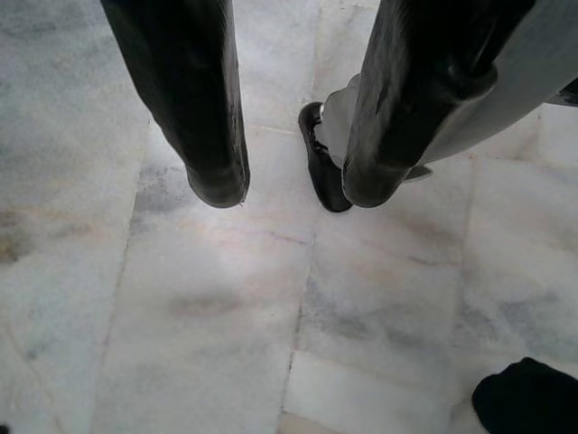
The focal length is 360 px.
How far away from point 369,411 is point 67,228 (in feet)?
2.021

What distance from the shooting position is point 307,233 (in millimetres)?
624

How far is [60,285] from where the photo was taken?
606 mm

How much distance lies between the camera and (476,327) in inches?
25.44

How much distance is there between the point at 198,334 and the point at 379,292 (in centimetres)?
32.4

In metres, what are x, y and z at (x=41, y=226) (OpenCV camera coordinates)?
(-0.420, 0.007, 0.605)

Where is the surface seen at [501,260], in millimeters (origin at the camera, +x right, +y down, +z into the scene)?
(387, 69, 647)

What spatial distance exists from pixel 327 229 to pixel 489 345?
14.46 inches

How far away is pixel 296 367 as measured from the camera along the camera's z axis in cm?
62.7

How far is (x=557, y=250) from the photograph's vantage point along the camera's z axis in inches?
25.76

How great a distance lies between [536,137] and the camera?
2.122ft

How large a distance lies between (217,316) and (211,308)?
16mm

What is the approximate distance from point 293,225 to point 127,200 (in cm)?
28.5

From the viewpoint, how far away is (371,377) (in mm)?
634

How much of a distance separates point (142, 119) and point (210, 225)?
0.214 m

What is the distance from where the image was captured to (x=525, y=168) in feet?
2.121

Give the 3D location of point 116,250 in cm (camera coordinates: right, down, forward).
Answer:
(-29.2, 4.7, 60.9)

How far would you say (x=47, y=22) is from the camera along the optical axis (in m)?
0.604
